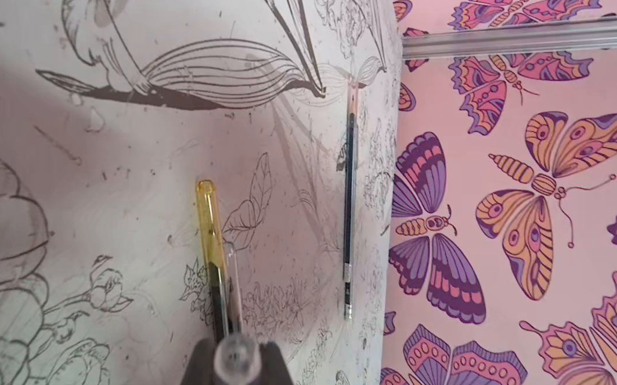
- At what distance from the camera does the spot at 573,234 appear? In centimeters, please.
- The spot at 573,234 sits about 73.8 cm away.
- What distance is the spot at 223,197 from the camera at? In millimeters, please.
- Depth: 198 mm.
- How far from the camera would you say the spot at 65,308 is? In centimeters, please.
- It's roughly 11.4 cm from the lens.
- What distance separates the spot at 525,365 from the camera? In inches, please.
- The spot at 525,365 sits about 28.8 in away.
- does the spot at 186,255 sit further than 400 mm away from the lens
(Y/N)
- N
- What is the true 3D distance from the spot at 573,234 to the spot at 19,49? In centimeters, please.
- About 82.3 cm.
